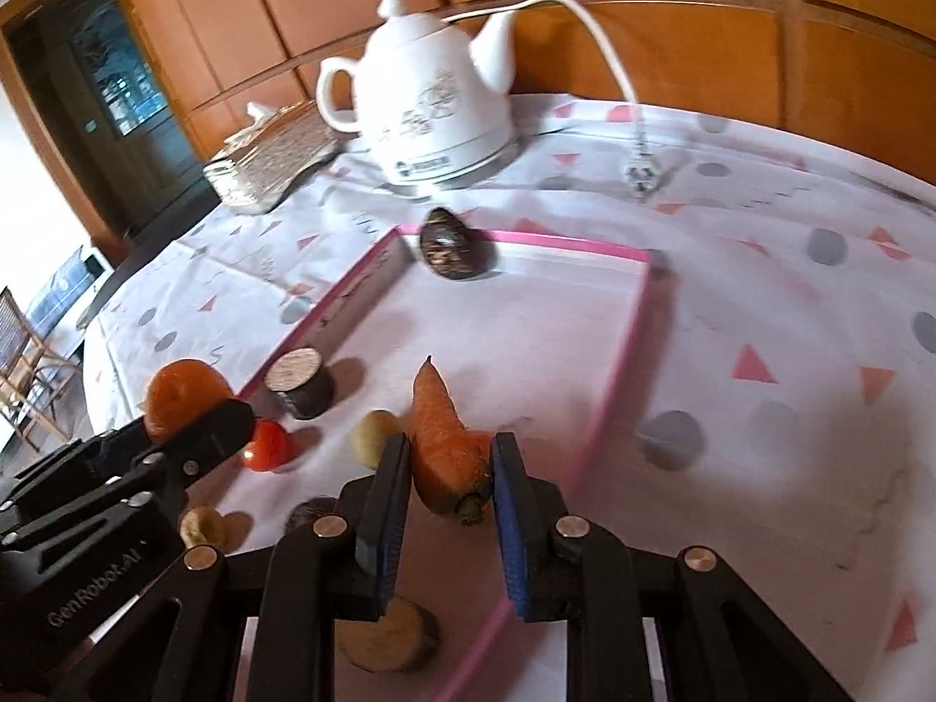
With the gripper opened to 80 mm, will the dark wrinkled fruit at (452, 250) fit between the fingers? yes
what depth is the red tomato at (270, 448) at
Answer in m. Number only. 0.21
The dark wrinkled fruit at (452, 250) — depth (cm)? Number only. 26
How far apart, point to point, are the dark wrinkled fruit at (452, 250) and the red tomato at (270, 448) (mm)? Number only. 156
